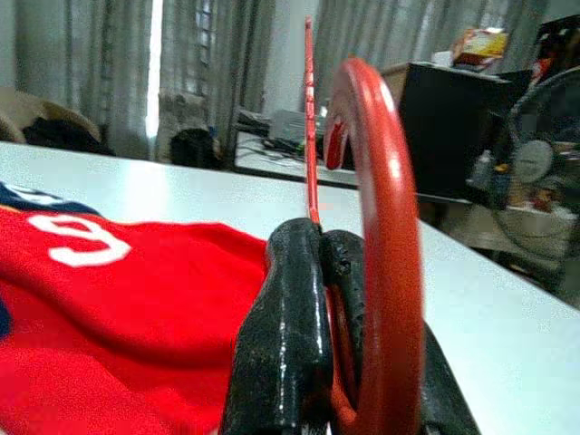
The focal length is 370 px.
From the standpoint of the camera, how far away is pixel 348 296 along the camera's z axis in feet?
0.231

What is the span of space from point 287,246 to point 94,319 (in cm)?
15.8

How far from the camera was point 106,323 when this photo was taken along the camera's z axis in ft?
0.626

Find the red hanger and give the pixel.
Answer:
(386, 226)

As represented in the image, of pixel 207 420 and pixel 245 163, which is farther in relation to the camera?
pixel 245 163

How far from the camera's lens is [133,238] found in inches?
11.06

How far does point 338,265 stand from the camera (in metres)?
0.075

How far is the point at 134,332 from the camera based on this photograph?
19.2cm

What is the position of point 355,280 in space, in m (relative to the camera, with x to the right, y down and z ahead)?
(0.013, 0.013, 0.072)

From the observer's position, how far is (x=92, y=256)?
0.772ft

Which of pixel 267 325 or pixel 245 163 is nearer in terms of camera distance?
pixel 267 325

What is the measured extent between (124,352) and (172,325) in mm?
27

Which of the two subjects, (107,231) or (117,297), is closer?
(117,297)

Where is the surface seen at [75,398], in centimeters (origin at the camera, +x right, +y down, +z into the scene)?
(-9.2, 7.9, 15.8)

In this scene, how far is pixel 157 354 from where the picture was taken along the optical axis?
19.0 centimetres

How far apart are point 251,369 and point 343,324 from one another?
19mm

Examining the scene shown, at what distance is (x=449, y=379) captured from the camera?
2.78 inches
